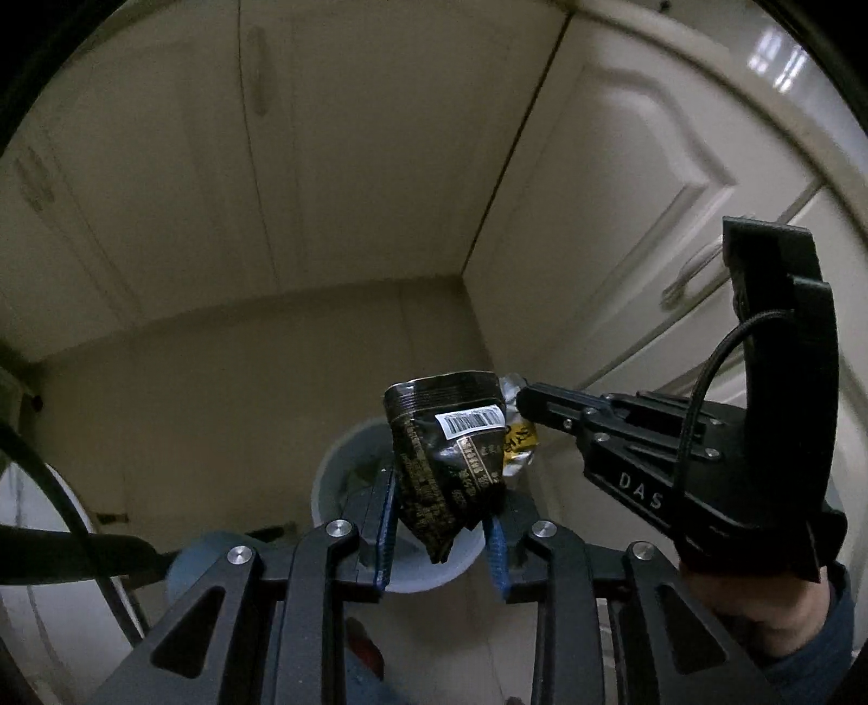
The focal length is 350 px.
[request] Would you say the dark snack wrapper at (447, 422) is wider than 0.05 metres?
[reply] no
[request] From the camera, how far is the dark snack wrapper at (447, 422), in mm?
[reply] 98 millimetres
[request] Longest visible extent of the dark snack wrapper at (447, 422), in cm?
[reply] 4.6 centimetres
